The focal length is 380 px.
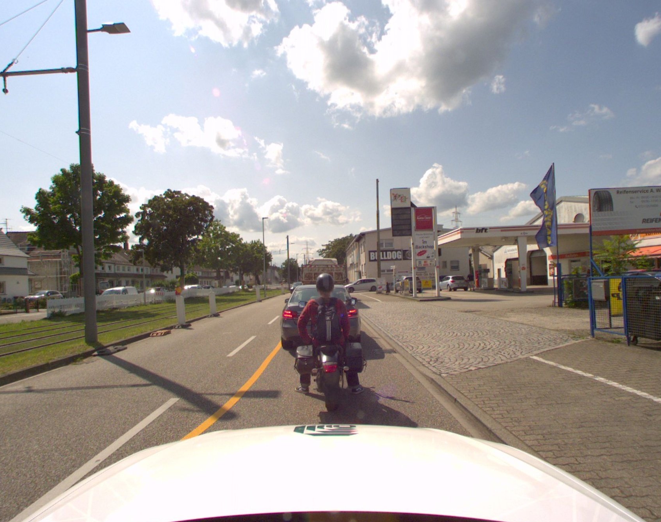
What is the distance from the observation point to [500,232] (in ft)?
94.6

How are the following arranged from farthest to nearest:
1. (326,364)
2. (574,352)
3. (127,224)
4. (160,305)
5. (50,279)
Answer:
(50,279)
(160,305)
(127,224)
(574,352)
(326,364)

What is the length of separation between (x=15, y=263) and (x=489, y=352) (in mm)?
49976

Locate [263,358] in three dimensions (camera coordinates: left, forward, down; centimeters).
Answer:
(135, 749, 194)

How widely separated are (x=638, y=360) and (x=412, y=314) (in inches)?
381

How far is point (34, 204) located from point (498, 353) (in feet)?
87.9

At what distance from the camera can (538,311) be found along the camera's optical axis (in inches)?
566

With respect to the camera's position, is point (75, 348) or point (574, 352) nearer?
point (574, 352)

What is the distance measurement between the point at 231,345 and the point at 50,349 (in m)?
4.73

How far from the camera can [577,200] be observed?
34232mm

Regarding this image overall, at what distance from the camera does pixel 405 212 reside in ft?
85.2

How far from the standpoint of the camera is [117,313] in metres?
23.9

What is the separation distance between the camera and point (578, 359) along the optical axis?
6380mm

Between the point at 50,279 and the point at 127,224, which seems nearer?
the point at 127,224

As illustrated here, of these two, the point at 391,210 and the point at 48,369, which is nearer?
the point at 48,369

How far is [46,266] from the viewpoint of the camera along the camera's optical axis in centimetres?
4713

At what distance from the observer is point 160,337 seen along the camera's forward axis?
11.7 metres

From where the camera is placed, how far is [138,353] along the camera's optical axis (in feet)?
29.5

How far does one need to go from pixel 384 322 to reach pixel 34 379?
32.1 feet

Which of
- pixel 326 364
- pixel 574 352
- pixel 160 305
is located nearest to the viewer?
pixel 326 364

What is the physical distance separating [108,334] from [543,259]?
43.2 meters

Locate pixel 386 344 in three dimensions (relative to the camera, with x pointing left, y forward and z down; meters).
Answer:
(-1.32, 9.10, 2.00)

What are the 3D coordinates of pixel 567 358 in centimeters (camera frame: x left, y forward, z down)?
(-399, 648, 164)
